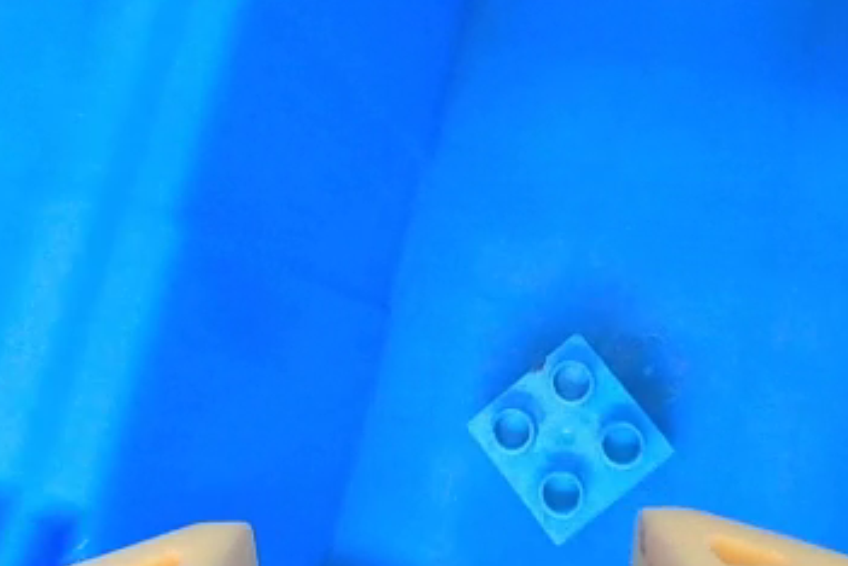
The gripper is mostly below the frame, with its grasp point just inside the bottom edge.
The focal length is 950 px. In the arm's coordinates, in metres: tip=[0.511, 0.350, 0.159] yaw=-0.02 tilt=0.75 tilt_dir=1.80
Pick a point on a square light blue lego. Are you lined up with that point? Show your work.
Square light blue lego: pixel (566, 436)
Going straight down, the gripper lands at: (560, 511)
Gap right in the picture ≈ 0.002 m
Gap up in the picture ≈ 0.016 m
Picture right, in the arm's axes = (cos(yaw), sin(yaw)) = (cos(-0.02), sin(-0.02)) = (1.000, -0.020)
Picture up, in the arm's axes = (-sin(yaw), cos(yaw)) = (0.020, 1.000)
Move = gap right × picture right + gap up × picture up = 0.002 × (1.000, -0.020) + 0.016 × (0.020, 1.000) = (0.002, 0.016) m
New position = tip + move = (0.511, 0.350) + (0.002, 0.016) = (0.513, 0.366) m
Length of the move = √(0.002² + 0.016²) = 0.016 m
Lined up (within 0.02 m)? 0.016 < 0.02, so yes
